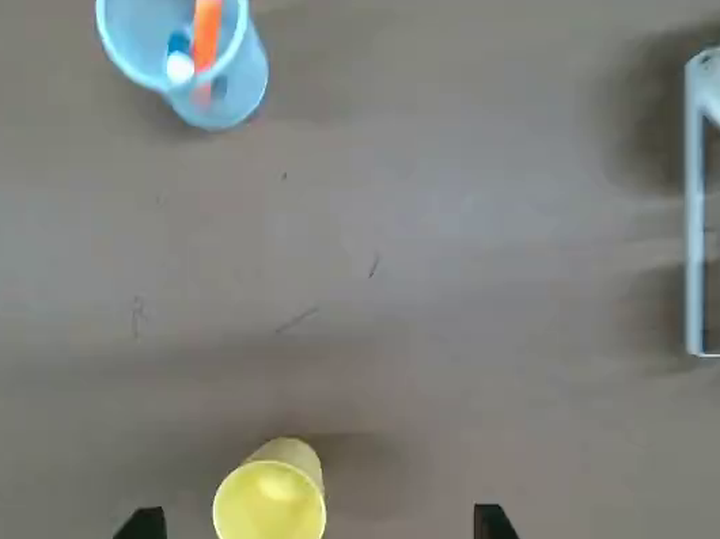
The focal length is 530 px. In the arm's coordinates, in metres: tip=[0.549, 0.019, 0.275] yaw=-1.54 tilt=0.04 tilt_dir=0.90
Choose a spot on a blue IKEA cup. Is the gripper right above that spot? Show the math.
Blue IKEA cup: pixel (136, 23)
Going straight down, the gripper lands at: (355, 363)
Gap right in the picture ≈ -0.134 m
Gap up in the picture ≈ 0.231 m
Picture right, in the arm's axes = (cos(yaw), sin(yaw)) = (cos(-1.54), sin(-1.54)) = (0.031, -1.000)
Picture up, in the arm's axes = (-sin(yaw), cos(yaw)) = (1.000, 0.031)
Move = gap right · picture right + gap up · picture up = -0.134 · (0.031, -1.000) + 0.231 · (1.000, 0.031) = (0.227, 0.141) m
Target = tip + move = (0.549, 0.019) + (0.227, 0.141) = (0.776, 0.160) m
Length of the move = √(0.227² + 0.141²) = 0.267 m
Lined up (within 0.02 m)? 0.267 ≥ 0.02, so no
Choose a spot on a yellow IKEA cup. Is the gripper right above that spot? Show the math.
Yellow IKEA cup: pixel (268, 504)
Going straight down, the gripper lands at: (355, 363)
Gap right in the picture ≈ -0.067 m
Gap up in the picture ≈ -0.106 m
Picture right, in the arm's axes = (cos(yaw), sin(yaw)) = (cos(-1.54), sin(-1.54)) = (0.031, -1.000)
Picture up, in the arm's axes = (-sin(yaw), cos(yaw)) = (1.000, 0.031)
Move = gap right · picture right + gap up · picture up = -0.067 · (0.031, -1.000) + (-0.106) · (1.000, 0.031) = (-0.108, 0.064) m
Target = tip + move = (0.549, 0.019) + (-0.108, 0.064) = (0.441, 0.083) m
Length of the move = √((-0.108)² + 0.064²) = 0.126 m
Lined up (within 0.02 m)? 0.126 ≥ 0.02, so no
